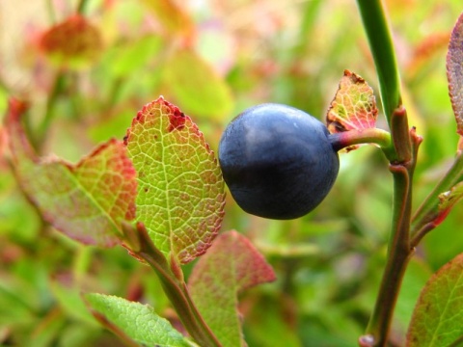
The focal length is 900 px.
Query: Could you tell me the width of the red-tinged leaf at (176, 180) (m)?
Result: Around 0.006 m.
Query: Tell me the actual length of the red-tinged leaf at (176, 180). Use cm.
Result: Around 1.1 cm.
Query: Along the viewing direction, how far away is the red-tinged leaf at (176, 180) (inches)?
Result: Around 2.5 in.
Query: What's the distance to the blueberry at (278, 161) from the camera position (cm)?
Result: Around 5.8 cm.
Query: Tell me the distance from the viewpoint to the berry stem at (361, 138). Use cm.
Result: Around 6.0 cm.
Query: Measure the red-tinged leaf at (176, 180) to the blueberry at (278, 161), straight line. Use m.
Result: Around 0.008 m.
